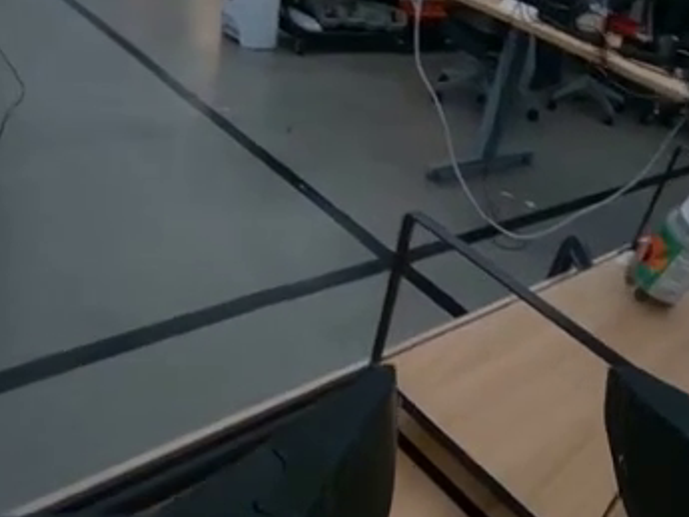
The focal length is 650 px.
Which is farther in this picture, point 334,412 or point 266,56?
point 266,56

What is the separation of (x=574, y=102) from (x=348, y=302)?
127.42 inches

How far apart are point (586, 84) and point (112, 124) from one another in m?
3.309

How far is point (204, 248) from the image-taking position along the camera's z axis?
2.384m

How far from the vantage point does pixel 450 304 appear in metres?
2.281

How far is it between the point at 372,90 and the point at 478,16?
2.683 feet

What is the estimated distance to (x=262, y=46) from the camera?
4.403 m

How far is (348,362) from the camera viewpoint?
1976mm

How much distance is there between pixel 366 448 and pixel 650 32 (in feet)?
10.337

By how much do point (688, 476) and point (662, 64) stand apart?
2.695m

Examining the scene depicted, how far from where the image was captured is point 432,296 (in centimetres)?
230.2

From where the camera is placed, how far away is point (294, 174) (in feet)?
9.669

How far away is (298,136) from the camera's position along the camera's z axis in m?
3.314

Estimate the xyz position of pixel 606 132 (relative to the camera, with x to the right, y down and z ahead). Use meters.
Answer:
(1.786, -0.868, 4.243)

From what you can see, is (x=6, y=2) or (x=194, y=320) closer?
(x=194, y=320)

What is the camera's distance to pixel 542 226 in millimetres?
2929

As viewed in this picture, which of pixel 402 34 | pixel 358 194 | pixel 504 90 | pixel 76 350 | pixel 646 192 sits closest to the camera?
pixel 76 350

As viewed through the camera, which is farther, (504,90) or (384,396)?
(504,90)

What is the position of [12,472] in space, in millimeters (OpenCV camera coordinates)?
(-722, 474, 1535)

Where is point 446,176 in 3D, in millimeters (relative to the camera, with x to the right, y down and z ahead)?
(509, -405, 3189)

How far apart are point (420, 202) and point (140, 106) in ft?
4.677

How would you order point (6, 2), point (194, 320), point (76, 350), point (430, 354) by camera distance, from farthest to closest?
point (6, 2) → point (194, 320) → point (76, 350) → point (430, 354)

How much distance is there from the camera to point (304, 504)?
0.062m
